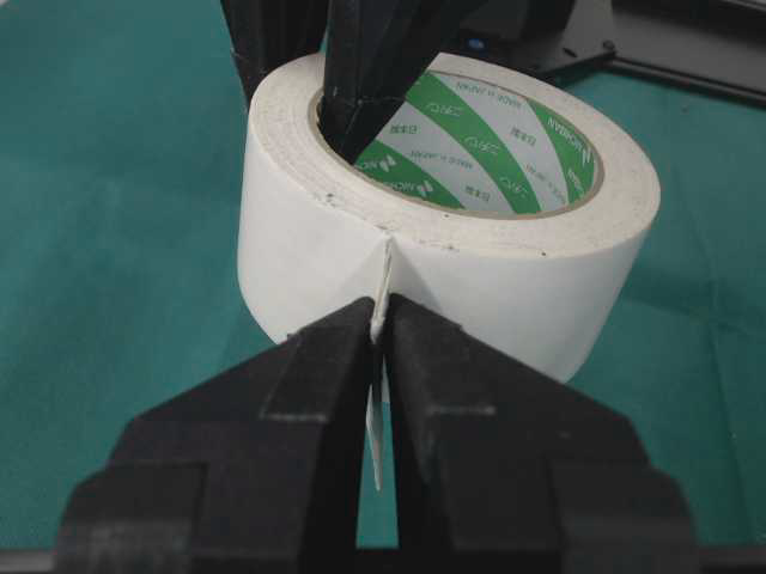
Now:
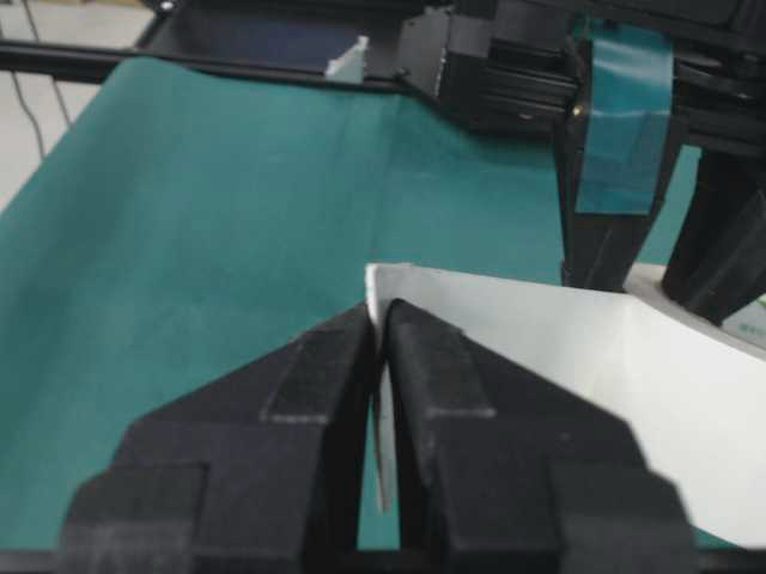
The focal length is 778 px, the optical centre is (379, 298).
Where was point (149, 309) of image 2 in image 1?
[44, 178]
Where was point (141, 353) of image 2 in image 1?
[32, 218]
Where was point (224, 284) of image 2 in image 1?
[125, 163]
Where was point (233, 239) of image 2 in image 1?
[140, 123]
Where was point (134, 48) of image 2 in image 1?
out of view
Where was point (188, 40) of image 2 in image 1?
out of view
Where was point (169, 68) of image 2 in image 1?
out of view
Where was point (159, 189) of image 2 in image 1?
[69, 68]
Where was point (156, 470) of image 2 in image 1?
on the gripper
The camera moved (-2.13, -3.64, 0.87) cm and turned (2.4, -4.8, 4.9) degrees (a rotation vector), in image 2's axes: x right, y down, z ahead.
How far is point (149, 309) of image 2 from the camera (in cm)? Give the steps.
Same point in image 1: (44, 178)
Lens distortion: small
Corrected for the turn = (44, 178) rotated by (-2.4, 4.8, -4.9) degrees = (113, 240)
Shift in y = 240 - 309 = -69 px
Pixels from centre = 240 - 298 = -58 px
Depth = (focal length * move down - pixels from centre * move ahead) / shift = (778 * (-3.64) - (-58) * 0.87) / (-69) = (-2831.92 - (-50.46)) / (-69) = -2781.46 / (-69) = 40.3 cm
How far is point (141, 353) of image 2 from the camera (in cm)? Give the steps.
Same point in image 1: (32, 218)
Lens distortion: small
Corrected for the turn = (32, 218) rotated by (-2.4, 4.8, -4.9) degrees = (104, 279)
Shift in y = 279 - 353 = -74 px
Pixels from centre = 279 - 298 = -19 px
Depth = (focal length * move down - pixels from centre * move ahead) / shift = (778 * (-3.64) - (-19) * 0.87) / (-74) = (-2831.92 - (-16.53)) / (-74) = -2815.39 / (-74) = 38.0 cm
